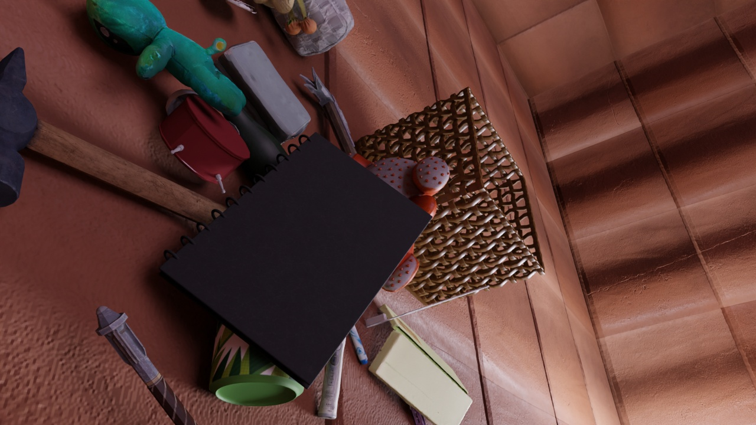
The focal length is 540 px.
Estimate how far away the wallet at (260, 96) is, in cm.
68.3
